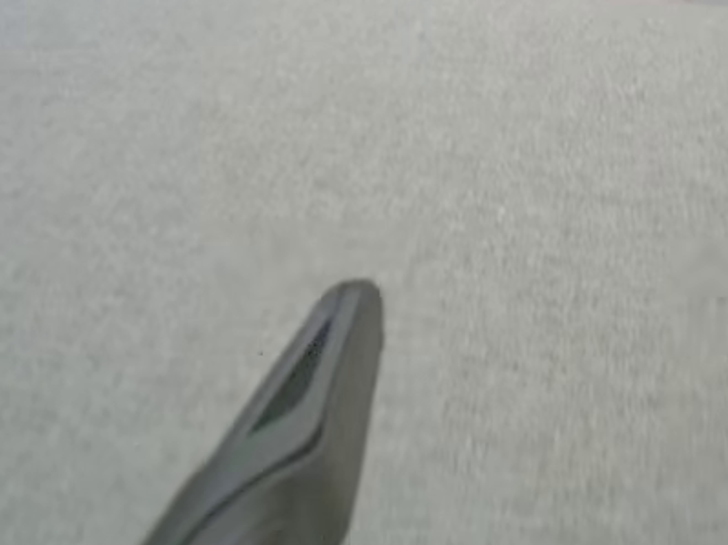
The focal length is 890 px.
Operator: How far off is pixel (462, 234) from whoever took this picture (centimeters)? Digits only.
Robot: 22.4
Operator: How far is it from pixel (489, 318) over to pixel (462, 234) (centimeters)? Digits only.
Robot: 3.1
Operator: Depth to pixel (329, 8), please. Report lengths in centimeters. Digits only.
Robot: 33.3
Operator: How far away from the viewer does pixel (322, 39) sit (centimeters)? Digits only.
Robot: 31.0
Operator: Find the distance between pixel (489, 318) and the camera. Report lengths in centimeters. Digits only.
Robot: 20.1
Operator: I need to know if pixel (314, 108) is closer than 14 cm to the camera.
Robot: No.
